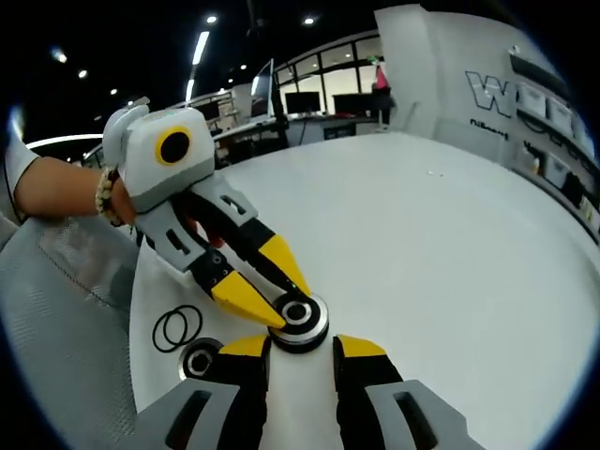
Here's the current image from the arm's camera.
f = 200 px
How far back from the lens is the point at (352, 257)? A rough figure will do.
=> Around 19 cm.
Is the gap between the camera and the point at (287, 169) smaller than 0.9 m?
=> yes
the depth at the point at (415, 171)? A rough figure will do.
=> Its depth is about 37 cm.
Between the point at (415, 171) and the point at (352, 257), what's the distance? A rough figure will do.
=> About 32 cm apart.
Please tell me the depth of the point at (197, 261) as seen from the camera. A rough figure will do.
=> Close to 11 cm.
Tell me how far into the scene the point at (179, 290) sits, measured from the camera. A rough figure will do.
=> About 17 cm.
